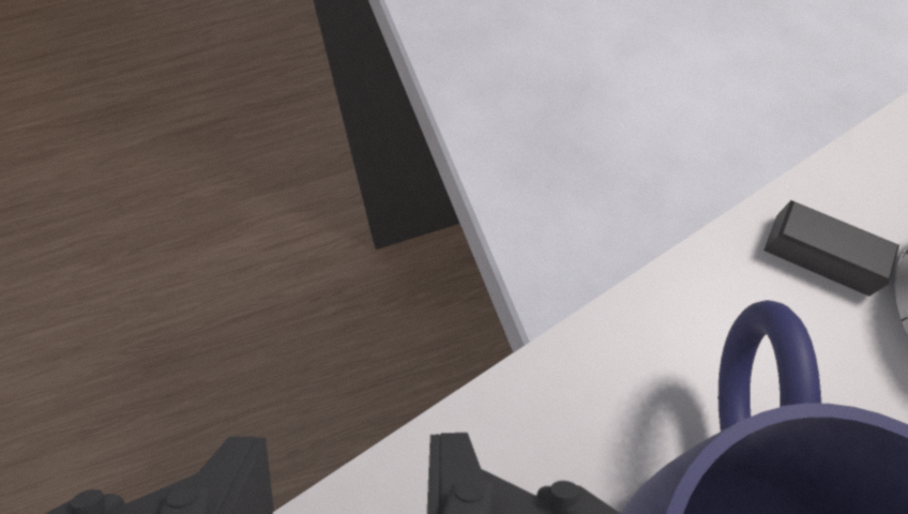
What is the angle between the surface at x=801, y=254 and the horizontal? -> 90 deg
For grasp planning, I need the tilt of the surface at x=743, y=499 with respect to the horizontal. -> 0 deg
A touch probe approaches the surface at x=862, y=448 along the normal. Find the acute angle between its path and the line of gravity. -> 89 deg
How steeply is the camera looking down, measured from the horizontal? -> 65 deg
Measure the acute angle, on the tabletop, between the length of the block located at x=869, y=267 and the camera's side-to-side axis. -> 28 deg
